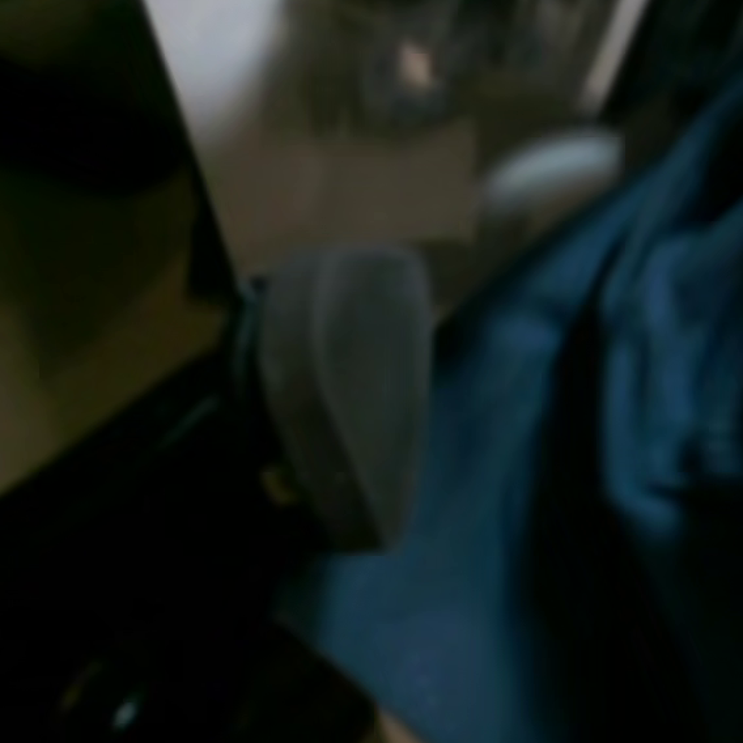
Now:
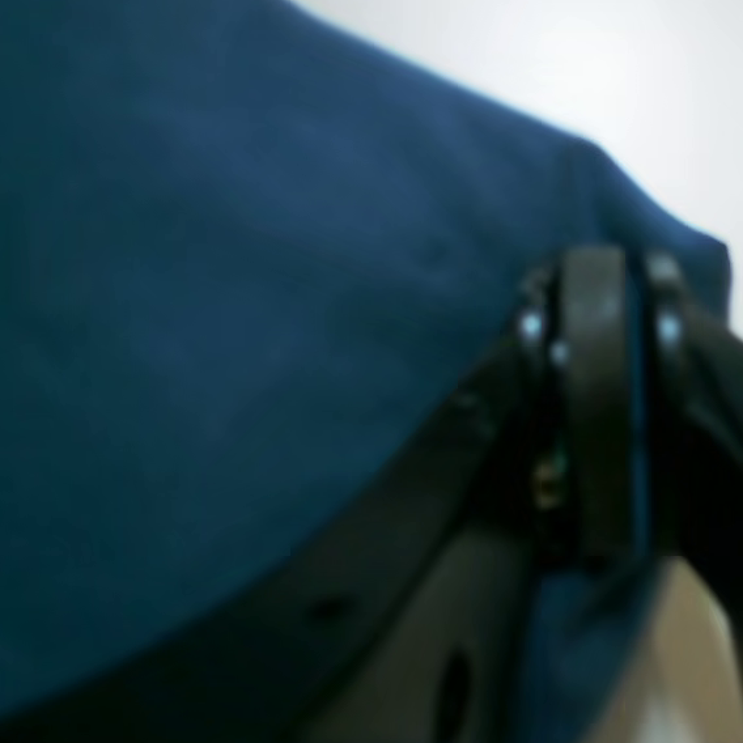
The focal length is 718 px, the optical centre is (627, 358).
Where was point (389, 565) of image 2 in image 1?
on the gripper
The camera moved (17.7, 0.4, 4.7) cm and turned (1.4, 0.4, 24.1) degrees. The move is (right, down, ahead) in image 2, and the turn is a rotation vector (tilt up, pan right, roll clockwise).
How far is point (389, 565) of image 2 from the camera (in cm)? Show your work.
Match in image 1: it moves with the camera, so can't triangulate
Depth ~ 6.2 cm
